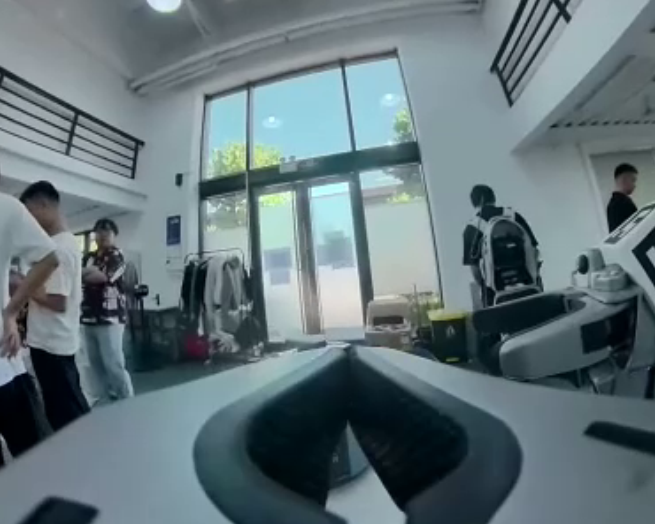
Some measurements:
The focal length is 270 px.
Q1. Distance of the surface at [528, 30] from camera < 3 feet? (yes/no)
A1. no

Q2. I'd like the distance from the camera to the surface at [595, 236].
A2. 9 feet

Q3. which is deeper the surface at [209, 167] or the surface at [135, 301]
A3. the surface at [209, 167]

